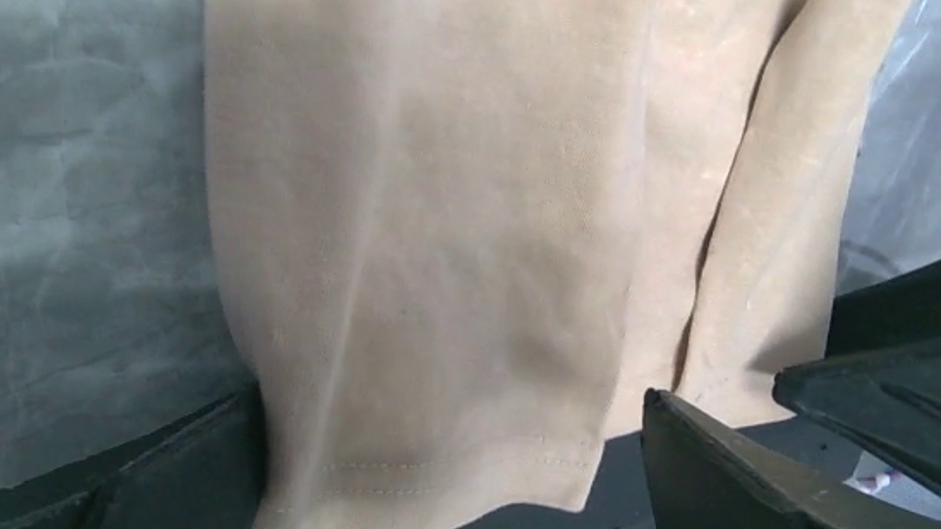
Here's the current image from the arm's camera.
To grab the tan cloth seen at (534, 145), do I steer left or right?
For the tan cloth seen at (534, 145), it's right.
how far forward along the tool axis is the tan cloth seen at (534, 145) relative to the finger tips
Around 5.2 cm to go.
